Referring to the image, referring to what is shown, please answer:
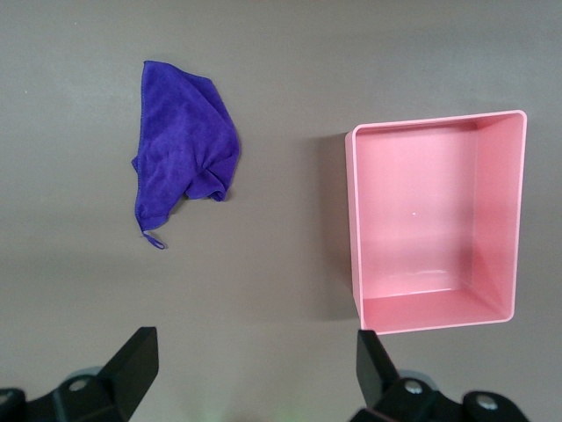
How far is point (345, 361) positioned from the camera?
65.0 centimetres

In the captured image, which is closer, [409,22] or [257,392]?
[409,22]

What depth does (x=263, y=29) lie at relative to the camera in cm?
52.0

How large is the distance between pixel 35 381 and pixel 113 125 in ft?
1.69

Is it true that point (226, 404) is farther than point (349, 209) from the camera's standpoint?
Yes

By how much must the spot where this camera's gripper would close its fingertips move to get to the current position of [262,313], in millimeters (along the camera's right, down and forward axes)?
(-28, 126, 461)

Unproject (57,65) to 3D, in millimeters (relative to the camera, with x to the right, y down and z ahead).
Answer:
(-352, -229, 525)

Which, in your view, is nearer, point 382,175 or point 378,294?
point 382,175

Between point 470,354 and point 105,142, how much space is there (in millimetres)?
766

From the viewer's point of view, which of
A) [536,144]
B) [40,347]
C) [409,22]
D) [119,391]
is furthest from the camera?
[40,347]

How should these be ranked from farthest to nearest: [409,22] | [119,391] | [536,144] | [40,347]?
[40,347] → [536,144] → [409,22] → [119,391]

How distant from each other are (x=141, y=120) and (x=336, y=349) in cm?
53.4

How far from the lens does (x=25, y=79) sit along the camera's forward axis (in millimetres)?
528

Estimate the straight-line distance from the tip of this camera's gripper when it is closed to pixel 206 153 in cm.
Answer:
42.2

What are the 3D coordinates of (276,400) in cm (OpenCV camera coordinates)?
(-1.4, 37.1, 66.7)

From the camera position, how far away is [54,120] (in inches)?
21.36

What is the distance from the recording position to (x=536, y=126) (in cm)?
55.9

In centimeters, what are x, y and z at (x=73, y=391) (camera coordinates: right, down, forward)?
(-6.3, 5.4, 10.1)

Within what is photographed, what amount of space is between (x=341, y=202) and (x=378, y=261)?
127 mm

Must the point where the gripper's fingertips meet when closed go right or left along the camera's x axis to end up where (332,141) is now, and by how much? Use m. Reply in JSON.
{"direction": "right", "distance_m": 0.092}

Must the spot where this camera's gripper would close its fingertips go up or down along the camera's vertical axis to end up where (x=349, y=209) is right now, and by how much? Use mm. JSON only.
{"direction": "up", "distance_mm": 64}

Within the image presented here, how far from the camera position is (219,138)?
53.8 centimetres

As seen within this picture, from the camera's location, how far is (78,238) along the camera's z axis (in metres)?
0.59

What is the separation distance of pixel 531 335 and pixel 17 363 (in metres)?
0.98

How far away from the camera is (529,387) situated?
671mm

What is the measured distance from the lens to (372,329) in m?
0.53

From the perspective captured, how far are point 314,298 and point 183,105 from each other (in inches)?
15.71
